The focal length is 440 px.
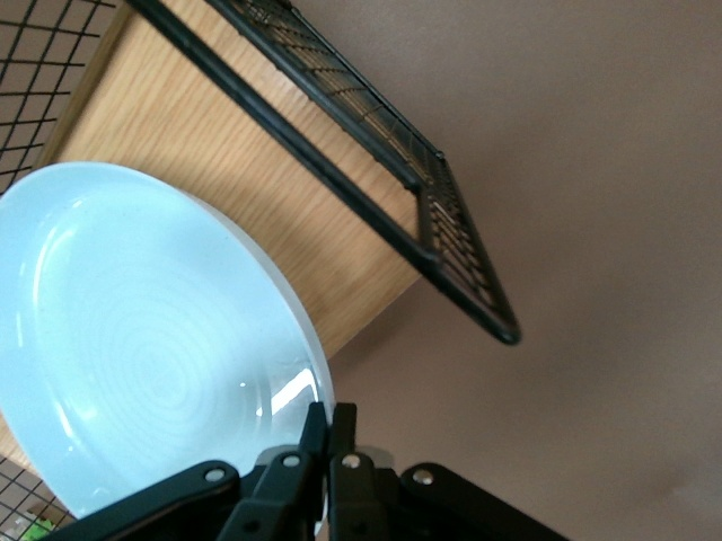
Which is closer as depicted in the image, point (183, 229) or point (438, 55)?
point (183, 229)

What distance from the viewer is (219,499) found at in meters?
0.104

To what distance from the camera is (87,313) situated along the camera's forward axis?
194 mm

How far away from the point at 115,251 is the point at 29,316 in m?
0.061

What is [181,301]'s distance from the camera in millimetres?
176

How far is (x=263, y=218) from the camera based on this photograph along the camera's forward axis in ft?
0.612

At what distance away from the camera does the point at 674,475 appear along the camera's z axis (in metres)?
0.412

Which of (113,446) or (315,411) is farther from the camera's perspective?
(113,446)

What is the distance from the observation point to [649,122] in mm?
296

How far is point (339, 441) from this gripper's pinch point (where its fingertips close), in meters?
0.035

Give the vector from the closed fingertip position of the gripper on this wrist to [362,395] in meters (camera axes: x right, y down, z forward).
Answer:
(0.010, 0.056, 0.248)

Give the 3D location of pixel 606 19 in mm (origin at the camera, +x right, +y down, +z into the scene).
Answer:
(155, -161, 276)

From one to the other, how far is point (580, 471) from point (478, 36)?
15.72 inches

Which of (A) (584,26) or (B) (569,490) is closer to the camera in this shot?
(A) (584,26)

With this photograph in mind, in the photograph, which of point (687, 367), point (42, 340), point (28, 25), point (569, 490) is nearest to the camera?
point (42, 340)

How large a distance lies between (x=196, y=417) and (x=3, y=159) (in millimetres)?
315

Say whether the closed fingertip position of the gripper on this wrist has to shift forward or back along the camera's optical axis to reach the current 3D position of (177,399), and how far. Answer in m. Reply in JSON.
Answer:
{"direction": "forward", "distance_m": 0.032}

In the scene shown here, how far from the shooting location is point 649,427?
1.293 feet

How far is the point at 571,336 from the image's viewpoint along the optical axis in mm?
366

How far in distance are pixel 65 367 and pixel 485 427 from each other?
0.346m

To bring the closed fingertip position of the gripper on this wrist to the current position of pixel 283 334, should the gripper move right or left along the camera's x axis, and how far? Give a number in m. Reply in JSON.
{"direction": "left", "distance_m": 0.019}

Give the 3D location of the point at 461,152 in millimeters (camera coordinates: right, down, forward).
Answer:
(71, -87, 317)

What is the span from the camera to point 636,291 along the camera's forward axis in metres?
0.344

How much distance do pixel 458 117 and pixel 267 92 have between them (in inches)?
7.24

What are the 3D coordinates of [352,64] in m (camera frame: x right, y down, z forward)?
(-0.008, -0.144, 0.301)

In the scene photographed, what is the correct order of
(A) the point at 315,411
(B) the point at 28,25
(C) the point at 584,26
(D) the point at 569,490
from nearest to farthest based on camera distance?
(A) the point at 315,411 → (C) the point at 584,26 → (B) the point at 28,25 → (D) the point at 569,490

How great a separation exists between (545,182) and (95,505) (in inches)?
13.04
